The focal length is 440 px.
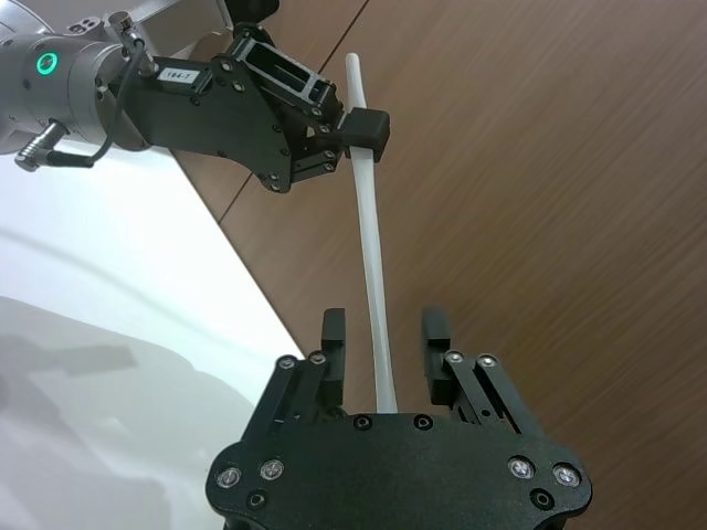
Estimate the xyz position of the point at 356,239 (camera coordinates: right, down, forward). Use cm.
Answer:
(0.1, -3.6, 61.4)

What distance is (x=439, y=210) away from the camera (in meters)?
0.55

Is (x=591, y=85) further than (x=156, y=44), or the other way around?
(x=591, y=85)

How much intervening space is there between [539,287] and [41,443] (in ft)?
1.54

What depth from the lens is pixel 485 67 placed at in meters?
0.53

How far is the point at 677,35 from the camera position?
0.41 m

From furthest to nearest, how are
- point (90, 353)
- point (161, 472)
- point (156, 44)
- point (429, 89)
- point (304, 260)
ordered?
1. point (304, 260)
2. point (429, 89)
3. point (90, 353)
4. point (161, 472)
5. point (156, 44)

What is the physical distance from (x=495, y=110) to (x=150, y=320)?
1.546 feet

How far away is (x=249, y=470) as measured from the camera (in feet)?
0.34

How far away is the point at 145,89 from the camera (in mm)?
222

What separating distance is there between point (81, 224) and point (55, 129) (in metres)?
0.36

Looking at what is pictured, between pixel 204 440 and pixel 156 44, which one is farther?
pixel 204 440

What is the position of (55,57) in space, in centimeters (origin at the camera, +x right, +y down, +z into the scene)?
(-16.6, -11.5, 23.9)

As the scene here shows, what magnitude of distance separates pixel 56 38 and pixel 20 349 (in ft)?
0.87

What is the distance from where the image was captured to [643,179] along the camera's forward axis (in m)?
0.42

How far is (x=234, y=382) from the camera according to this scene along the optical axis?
19.51 inches

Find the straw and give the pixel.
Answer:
(370, 232)

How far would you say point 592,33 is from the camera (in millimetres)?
459
